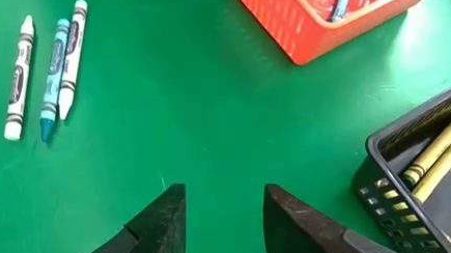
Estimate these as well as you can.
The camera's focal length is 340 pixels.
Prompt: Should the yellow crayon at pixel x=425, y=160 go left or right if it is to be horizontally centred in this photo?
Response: Left

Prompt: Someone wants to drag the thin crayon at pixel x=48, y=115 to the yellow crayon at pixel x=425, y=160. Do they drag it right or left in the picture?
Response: Right

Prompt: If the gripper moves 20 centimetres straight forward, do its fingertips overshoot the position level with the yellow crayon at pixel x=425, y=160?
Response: Yep

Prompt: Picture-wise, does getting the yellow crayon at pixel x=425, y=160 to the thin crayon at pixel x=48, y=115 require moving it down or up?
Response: Up

